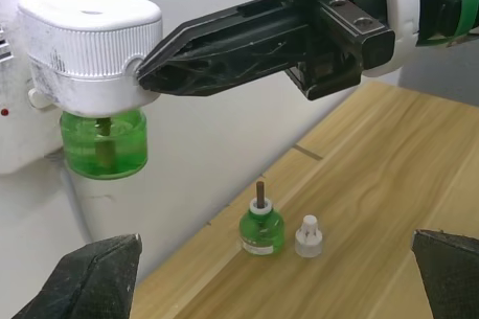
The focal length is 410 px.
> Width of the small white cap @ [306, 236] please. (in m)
0.027 m
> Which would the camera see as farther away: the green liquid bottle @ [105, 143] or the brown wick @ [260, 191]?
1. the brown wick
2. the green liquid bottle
1. the brown wick
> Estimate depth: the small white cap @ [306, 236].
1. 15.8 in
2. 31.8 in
1. 15.8 in
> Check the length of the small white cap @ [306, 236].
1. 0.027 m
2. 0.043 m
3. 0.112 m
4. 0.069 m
2. 0.043 m
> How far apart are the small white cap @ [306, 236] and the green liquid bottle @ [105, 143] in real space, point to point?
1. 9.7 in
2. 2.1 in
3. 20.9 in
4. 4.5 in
1. 9.7 in
